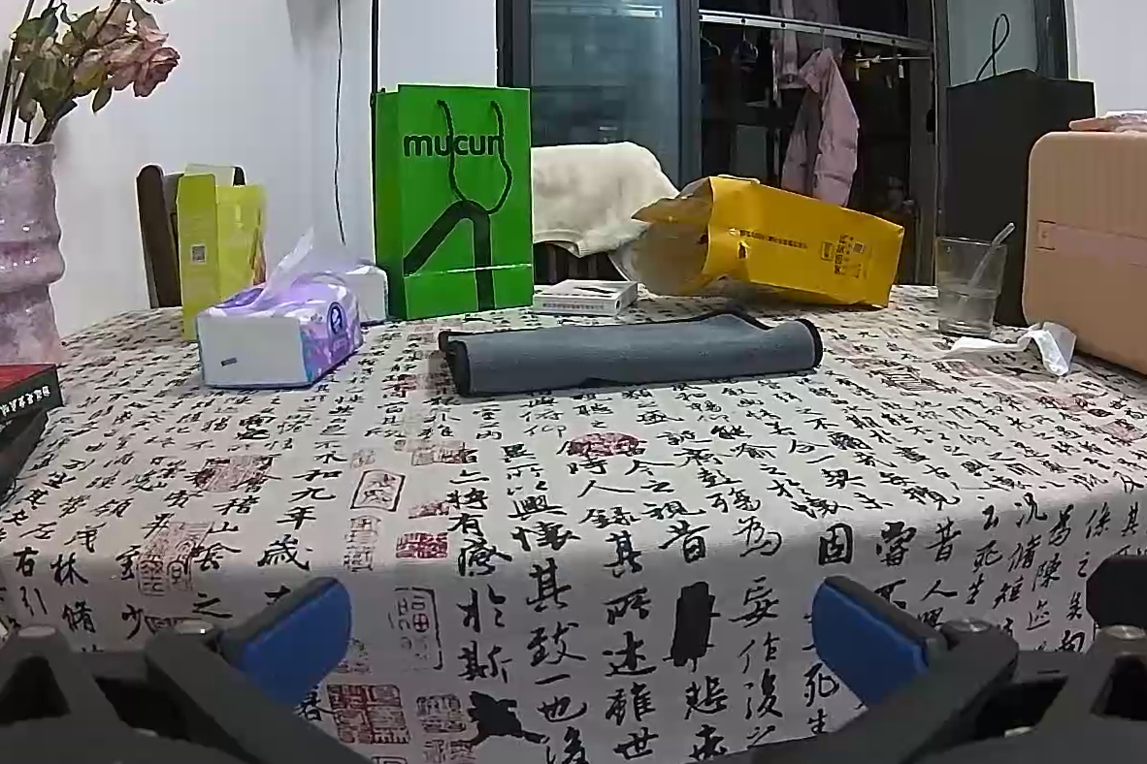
### How far is the green paper bag at pixel column 449, row 159 from me, looking through this camera?
a) 37 cm
b) 79 cm
b

### Please estimate how far the green paper bag at pixel column 449, row 159 lies from the grey towel at pixel column 713, row 347.
a) 42 cm
b) 24 cm
c) 73 cm
a

### between the grey towel at pixel column 713, row 347 and the yellow bag at pixel column 794, row 246 which is further from camera
a) the yellow bag
b) the grey towel
a

### gripper aperture needed for the yellow bag at pixel column 794, row 246?
a) 11 cm
b) 2 cm
c) 5 cm
a

